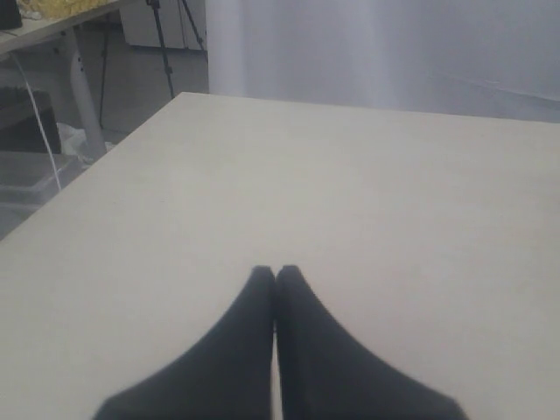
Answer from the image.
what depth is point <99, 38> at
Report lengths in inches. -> 139.7 inches
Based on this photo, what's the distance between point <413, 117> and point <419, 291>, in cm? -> 35.7 centimeters
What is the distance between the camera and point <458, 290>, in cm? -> 35.1 centimeters
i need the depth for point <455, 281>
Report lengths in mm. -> 360 millimeters
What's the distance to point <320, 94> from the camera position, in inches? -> 36.4 inches
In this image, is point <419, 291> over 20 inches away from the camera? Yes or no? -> No
